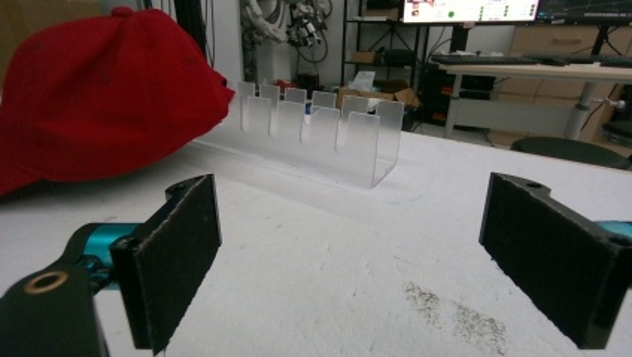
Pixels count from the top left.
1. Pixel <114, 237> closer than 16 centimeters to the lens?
Yep.
